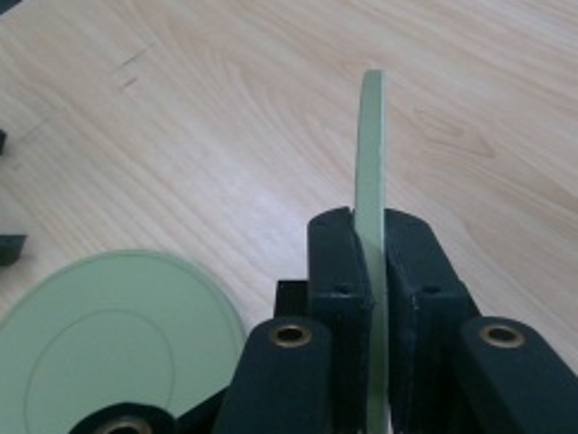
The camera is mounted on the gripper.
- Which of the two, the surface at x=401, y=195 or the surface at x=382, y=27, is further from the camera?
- I think the surface at x=382, y=27.
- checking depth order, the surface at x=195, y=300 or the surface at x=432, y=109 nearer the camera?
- The surface at x=195, y=300 is closest.
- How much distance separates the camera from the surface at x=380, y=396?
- 0.085 meters from the camera.
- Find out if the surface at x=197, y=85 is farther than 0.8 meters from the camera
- no
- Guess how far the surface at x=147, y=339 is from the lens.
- It's roughly 0.291 meters from the lens.
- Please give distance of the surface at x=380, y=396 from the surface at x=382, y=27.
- 0.352 meters or so.
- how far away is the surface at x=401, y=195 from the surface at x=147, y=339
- It comes to 0.169 meters.
